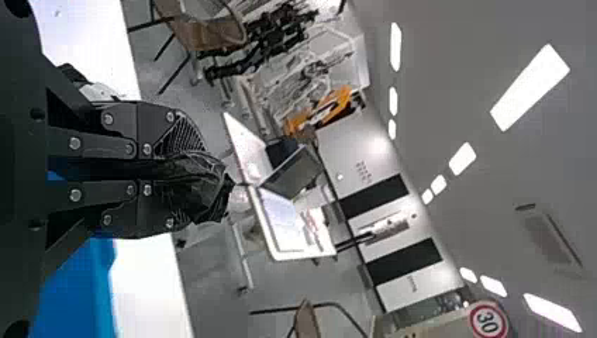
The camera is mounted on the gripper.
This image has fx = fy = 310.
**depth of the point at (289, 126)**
Roughly 6.50 metres

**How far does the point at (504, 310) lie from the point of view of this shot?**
Roughly 6.25 metres

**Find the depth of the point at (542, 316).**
Roughly 4.42 metres

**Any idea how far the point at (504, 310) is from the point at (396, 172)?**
Roughly 3.96 metres

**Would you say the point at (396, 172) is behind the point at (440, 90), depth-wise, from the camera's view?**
Yes

